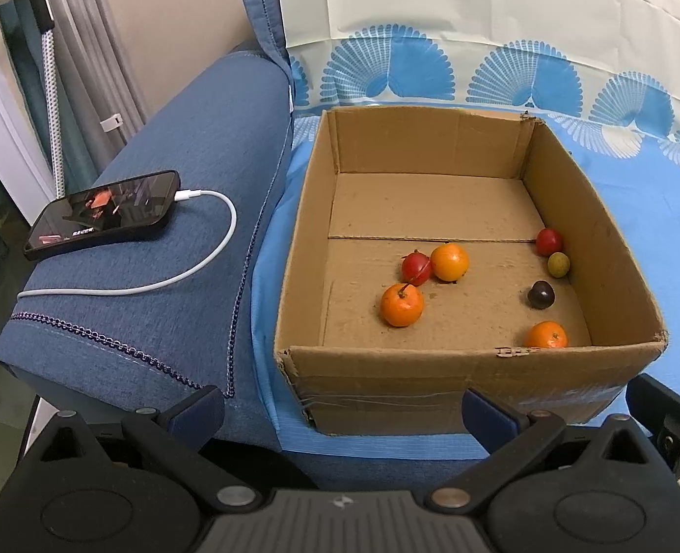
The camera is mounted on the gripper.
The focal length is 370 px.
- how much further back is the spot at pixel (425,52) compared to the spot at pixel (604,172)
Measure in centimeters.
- Just about 8.7 centimeters.
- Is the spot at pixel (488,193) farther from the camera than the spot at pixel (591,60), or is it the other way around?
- The spot at pixel (591,60) lies farther out.
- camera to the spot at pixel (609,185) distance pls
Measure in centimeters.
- It's roughly 49.1 centimeters from the lens.
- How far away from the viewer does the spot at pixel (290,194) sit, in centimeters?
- About 52.7 centimeters.
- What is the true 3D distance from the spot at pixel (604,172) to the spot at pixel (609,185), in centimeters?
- Around 3.9 centimeters, point to point.
